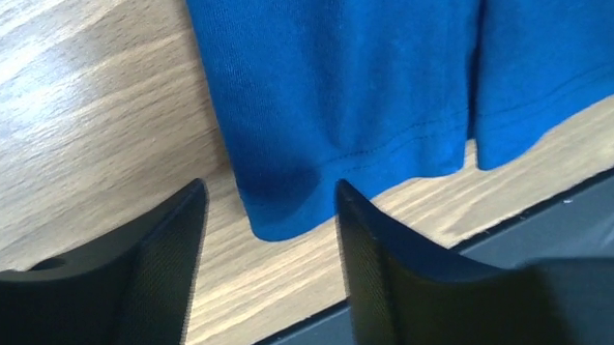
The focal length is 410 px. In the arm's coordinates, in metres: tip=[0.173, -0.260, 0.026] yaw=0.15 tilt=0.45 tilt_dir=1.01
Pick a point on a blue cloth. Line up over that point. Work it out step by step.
Blue cloth: pixel (380, 24)
Going straight down, the gripper lands at: (261, 173)
Error right in the image ≈ 0.044 m
Error up in the image ≈ 0.054 m
Image right, in the arm's axes = (cos(yaw), sin(yaw)) = (cos(0.15), sin(0.15)) = (0.989, 0.149)
Image up, in the arm's axes = (-sin(yaw), cos(yaw)) = (-0.149, 0.989)
Move = error right × image right + error up × image up = 0.044 × (0.989, 0.149) + 0.054 × (-0.149, 0.989) = (0.035, 0.060) m
New position = tip + move = (0.173, -0.260) + (0.035, 0.060) = (0.208, -0.200) m
Length of the move = √(0.035² + 0.060²) = 0.069 m
Lined up before the move (within 0.02 m)? 0.069 ≥ 0.02, so no
